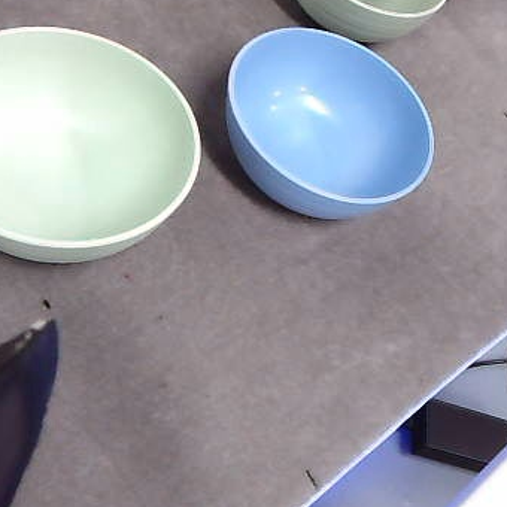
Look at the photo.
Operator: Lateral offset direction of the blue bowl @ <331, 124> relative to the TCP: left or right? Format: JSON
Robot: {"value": "right"}
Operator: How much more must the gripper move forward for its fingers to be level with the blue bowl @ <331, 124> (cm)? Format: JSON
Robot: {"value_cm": 35.5}
